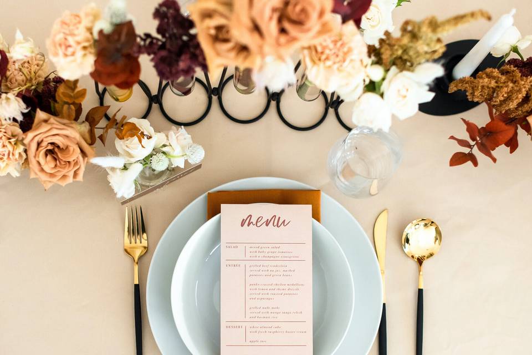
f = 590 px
What's the distance to the metal ring at column 139, row 84 from the camera position? Use mm. Roughly is fine. Answer in JSON.
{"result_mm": 690}
Could you estimate how far the white taper candle at column 483, row 47 is from the camera? Use mm. Roughly is fine. Answer in JSON.
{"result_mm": 641}
Out of the point at column 341, row 15 and the spoon bowl at column 421, row 239, which is closer in? Answer in JSON.
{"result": "point at column 341, row 15"}
How far is the spoon bowl at column 421, row 239 away from the mustard gold napkin at column 265, row 198? Use mm. Roughly is fine. Answer in JSON.
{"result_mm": 186}
